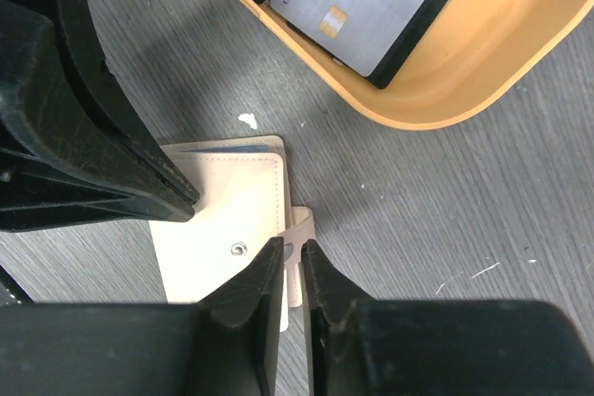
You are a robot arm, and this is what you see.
Tell me: which way should the gripper move sideways to line up with the beige card holder seen at 205,247, left or right?
Answer:
Left.
Is the Euclidean distance from the gripper fingertips to the grey credit card seen at 368,30 greater than 21 centimetres?
Answer:
No.
If the gripper's fingertips can travel only 9.1 centimetres, is the oval orange-tan tray seen at 487,39 out of reach?
Answer:
Yes.
To head to the oval orange-tan tray seen at 487,39, should the beige card holder seen at 205,247 move down or up in the image?
Answer:
Up.
